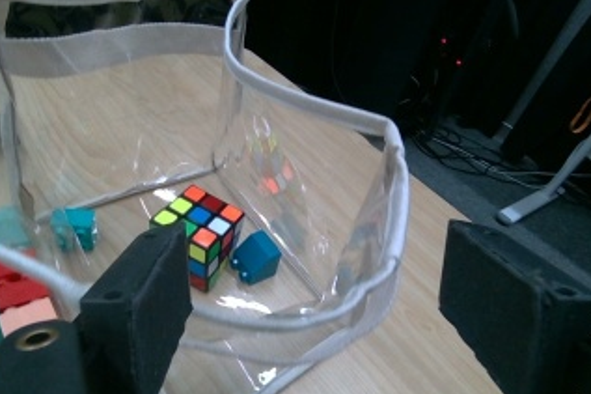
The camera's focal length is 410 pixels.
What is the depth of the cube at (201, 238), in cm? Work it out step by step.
Physical size: about 7.0 cm
Edge pixels: (155, 214), (229, 254)
Apparent size = sqrt((229 - 155)^2 + (254 - 214)^2) = 84 px
Distance = focal length * physical size / apparent size = 410 * 7.0 / 84 = 34.2 cm
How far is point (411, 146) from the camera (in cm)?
192.7
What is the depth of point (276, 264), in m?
0.37
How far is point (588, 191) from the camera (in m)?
1.85
